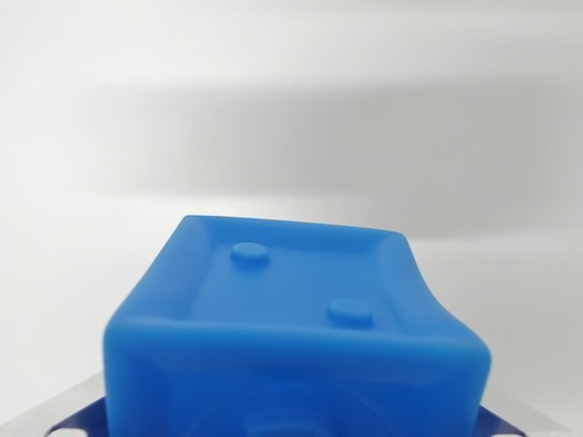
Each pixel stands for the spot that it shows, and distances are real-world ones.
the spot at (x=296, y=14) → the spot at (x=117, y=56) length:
7.8 cm
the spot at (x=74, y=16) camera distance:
19.3 cm
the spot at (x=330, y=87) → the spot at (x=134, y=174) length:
9.7 cm
